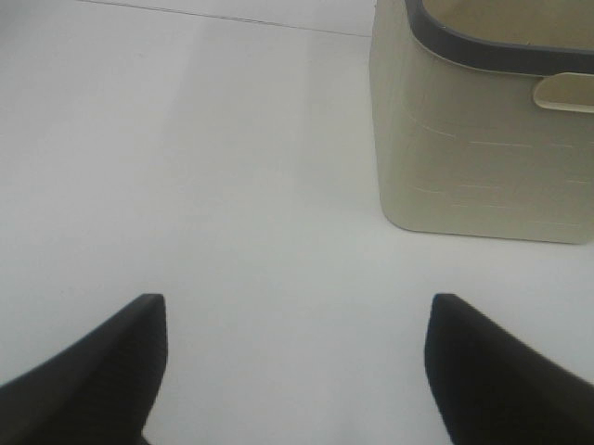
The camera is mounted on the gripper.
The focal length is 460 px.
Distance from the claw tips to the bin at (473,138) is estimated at 27.7 cm.
